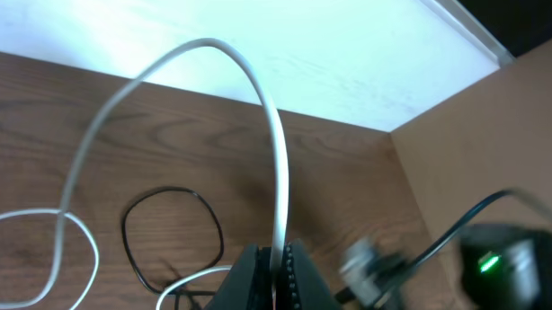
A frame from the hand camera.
farther from camera (point [372, 293] vs point [84, 143]) = Point [84, 143].
farther from camera (point [83, 92] vs point [512, 179]) = Point [512, 179].
farther from camera (point [203, 251] vs point [40, 165]) = Point [203, 251].
3D distance between point [203, 251] and point [84, 143] = 230 millimeters.
point [100, 187] z-depth = 398 millimeters.
est. distance point [100, 187] to point [372, 293] = 365 millimeters.
